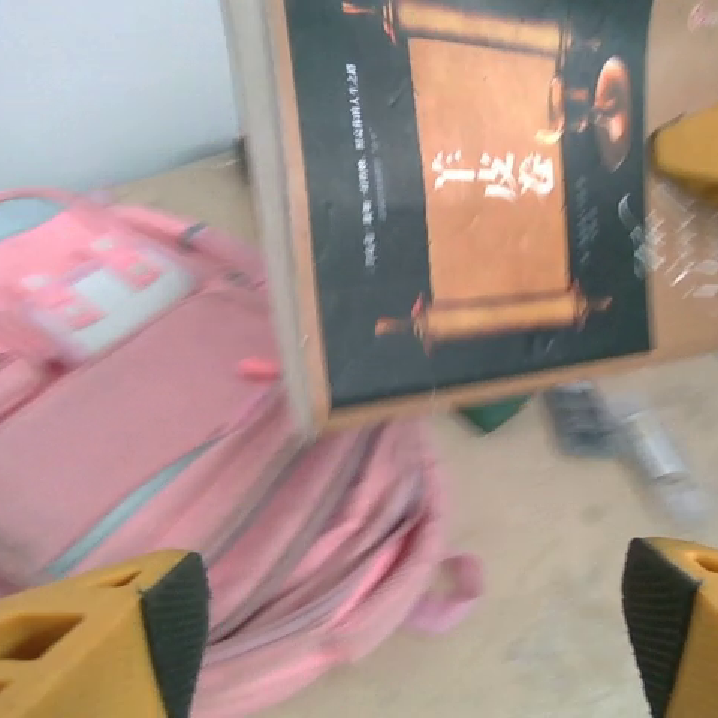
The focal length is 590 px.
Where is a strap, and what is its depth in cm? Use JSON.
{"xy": [436, 614], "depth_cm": 35.8}
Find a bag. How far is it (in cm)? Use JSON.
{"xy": [114, 425], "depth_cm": 32.9}
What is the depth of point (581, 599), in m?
0.390
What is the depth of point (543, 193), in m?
0.198
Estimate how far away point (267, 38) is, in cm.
15.3
